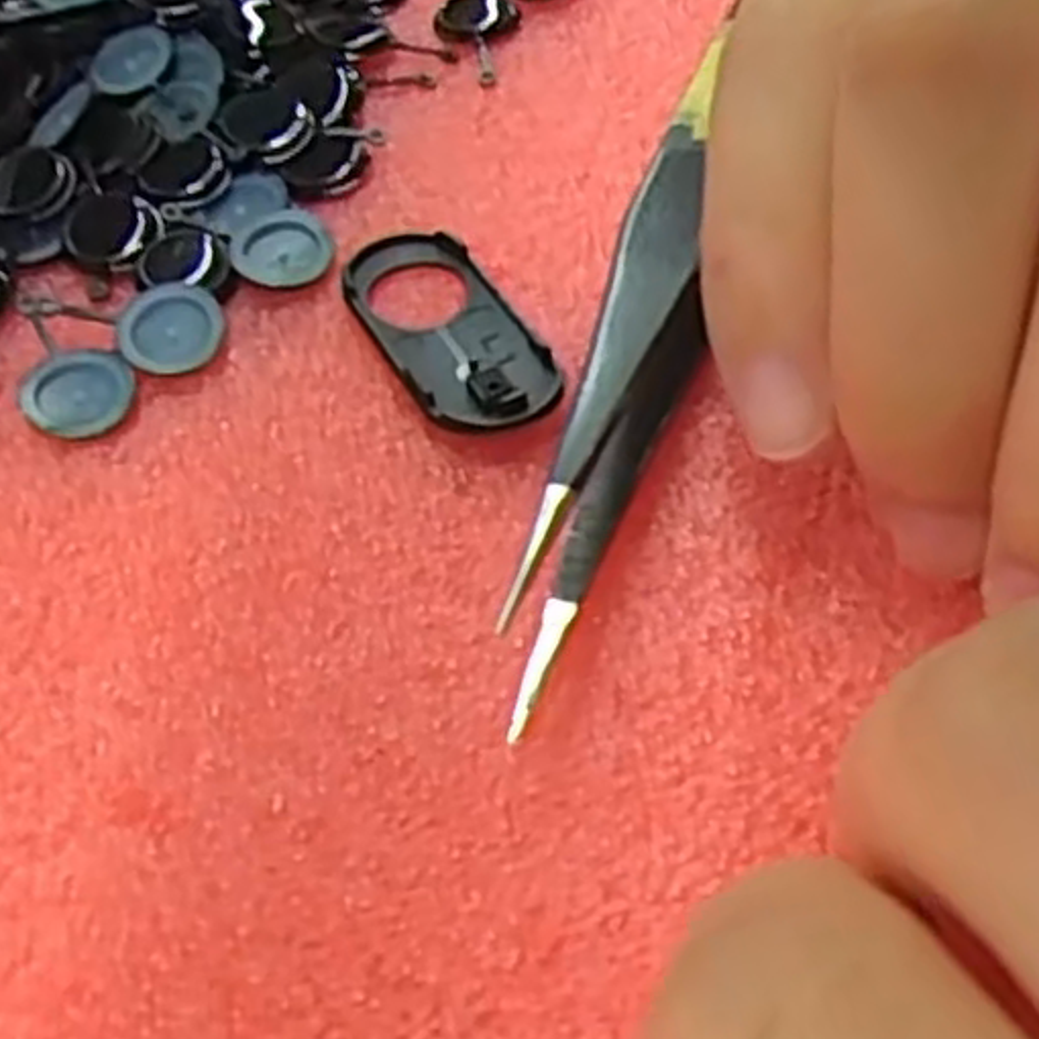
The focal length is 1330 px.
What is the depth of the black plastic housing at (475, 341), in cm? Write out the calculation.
Edge pixels: (381, 238), (523, 426)
Real size ≈ 2.3 cm
Size in the image = sqrt((523 - 381)^2 + (426 - 238)^2) = 236 px
Distance = focal length * real size / size in the image = 1330 * 2.3 / 236 = 13.0 cm
